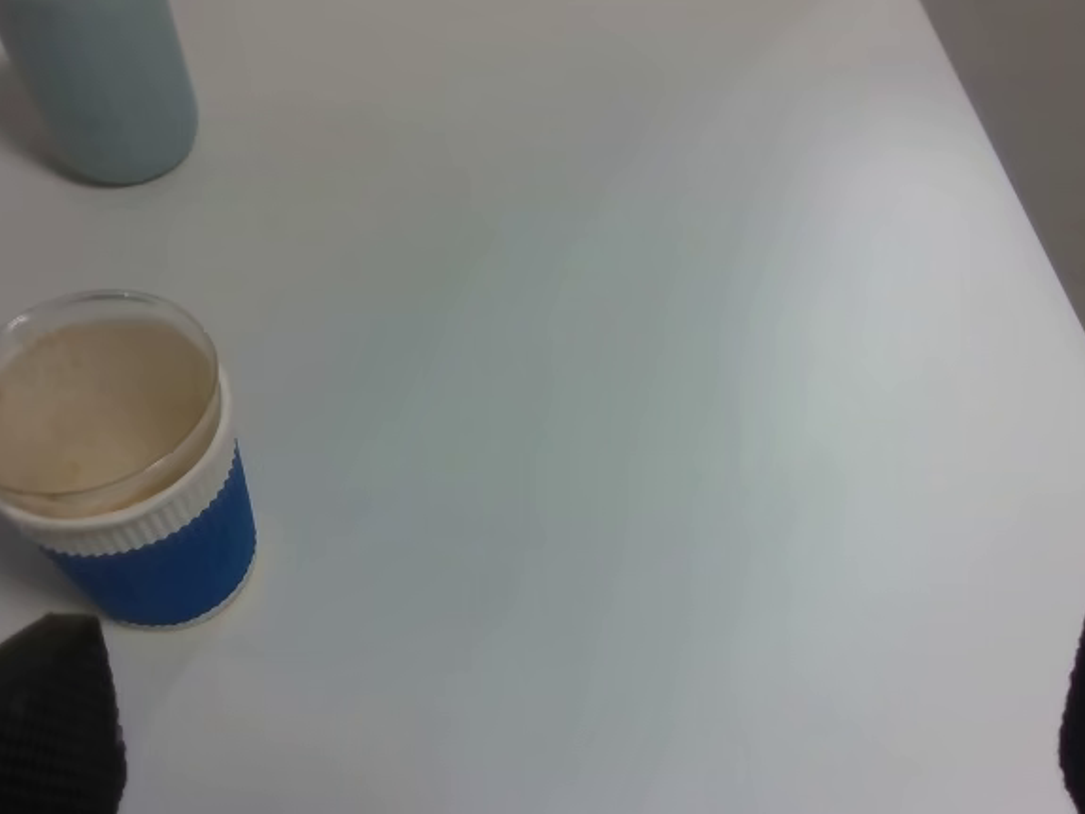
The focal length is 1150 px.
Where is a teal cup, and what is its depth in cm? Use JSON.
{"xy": [89, 40], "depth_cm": 44.2}
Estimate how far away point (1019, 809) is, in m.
0.35
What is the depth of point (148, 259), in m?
0.48
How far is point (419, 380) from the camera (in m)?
0.45
